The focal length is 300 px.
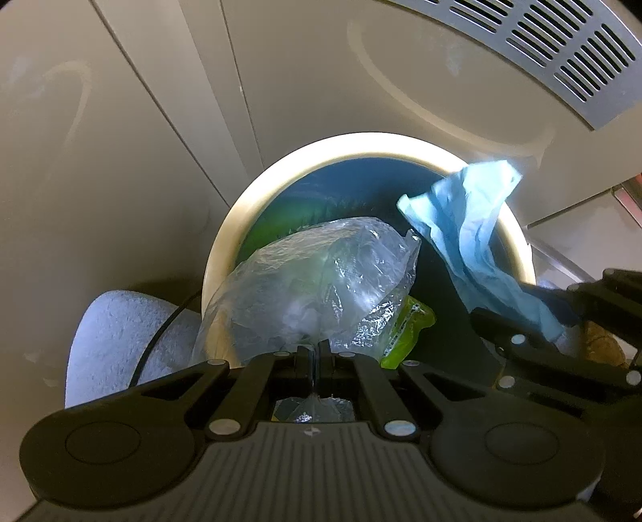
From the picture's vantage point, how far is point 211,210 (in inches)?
16.69

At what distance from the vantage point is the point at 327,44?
6.80 inches

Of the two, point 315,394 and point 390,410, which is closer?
point 390,410

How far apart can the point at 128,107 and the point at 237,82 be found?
0.109 metres

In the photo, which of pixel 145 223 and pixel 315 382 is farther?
pixel 145 223

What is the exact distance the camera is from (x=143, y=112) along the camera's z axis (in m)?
0.204

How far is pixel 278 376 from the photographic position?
97 millimetres

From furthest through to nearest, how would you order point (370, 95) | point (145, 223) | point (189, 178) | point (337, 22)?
point (189, 178)
point (145, 223)
point (370, 95)
point (337, 22)

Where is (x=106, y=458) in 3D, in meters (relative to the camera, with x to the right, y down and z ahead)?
(-0.042, 0.037, 0.040)

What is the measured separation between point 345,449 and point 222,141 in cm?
39.8

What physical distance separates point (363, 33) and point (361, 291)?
6.59 inches

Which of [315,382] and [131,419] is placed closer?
[131,419]

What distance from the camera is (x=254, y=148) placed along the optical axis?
37.3 cm

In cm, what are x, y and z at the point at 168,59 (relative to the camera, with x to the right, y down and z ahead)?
(-13.3, -18.6, 19.4)

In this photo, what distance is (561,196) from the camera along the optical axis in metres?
0.212

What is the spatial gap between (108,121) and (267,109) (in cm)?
16.1

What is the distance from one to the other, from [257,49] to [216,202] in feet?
0.882

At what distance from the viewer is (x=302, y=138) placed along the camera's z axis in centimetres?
31.7

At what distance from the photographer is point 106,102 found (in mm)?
156

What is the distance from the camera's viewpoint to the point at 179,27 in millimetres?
180

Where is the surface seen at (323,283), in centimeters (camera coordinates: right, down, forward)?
(0.2, 0.6, 15.0)

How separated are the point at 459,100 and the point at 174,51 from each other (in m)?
0.243

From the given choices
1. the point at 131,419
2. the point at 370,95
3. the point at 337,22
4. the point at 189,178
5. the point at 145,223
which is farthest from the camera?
the point at 189,178
